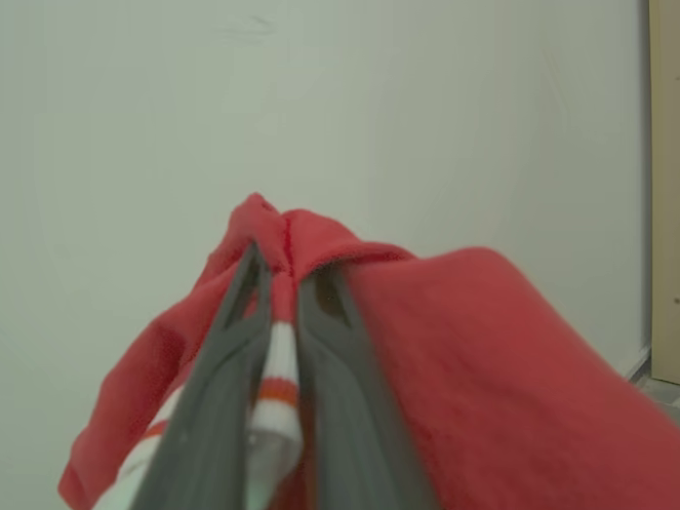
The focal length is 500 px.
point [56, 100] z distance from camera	354 mm
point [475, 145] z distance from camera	702 mm
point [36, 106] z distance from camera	344 mm
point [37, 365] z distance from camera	360 mm
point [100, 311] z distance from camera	392 mm
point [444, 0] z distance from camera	653 mm
